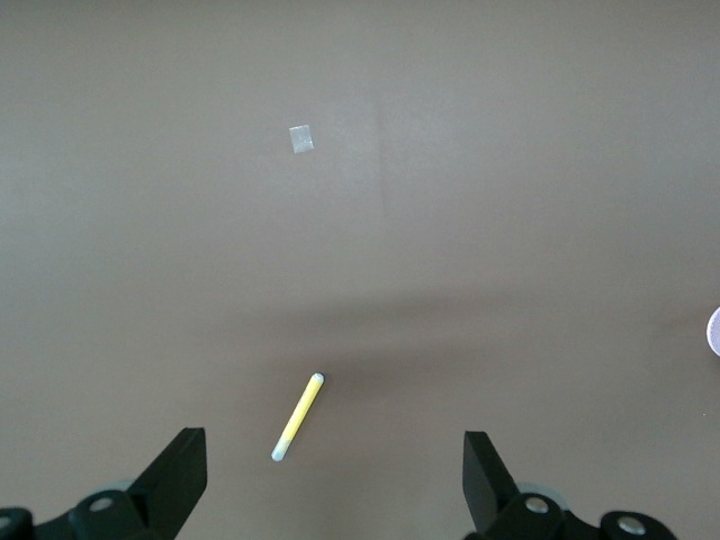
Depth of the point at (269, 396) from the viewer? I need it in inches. approximately 22.6 inches
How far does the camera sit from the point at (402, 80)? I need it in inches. approximately 20.0 inches
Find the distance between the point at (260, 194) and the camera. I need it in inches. approximately 21.0 inches
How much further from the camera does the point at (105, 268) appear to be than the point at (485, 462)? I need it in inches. approximately 16.9 inches
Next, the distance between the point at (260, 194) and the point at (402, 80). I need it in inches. approximately 8.5 inches
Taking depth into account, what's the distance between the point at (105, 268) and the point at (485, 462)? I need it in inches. approximately 22.3 inches
